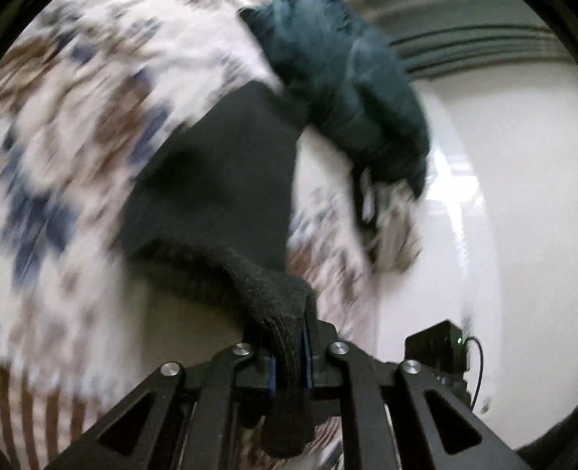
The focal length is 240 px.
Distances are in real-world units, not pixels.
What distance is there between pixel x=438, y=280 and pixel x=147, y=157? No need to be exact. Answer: approximately 91 cm
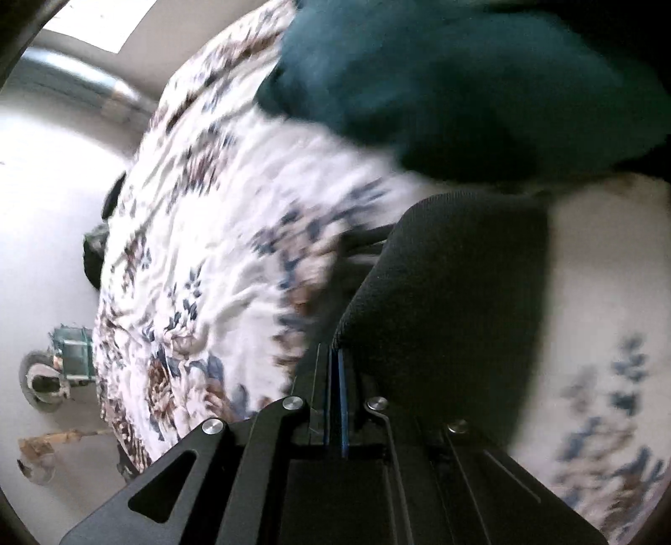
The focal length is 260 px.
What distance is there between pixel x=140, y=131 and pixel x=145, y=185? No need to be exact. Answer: approximately 111 cm
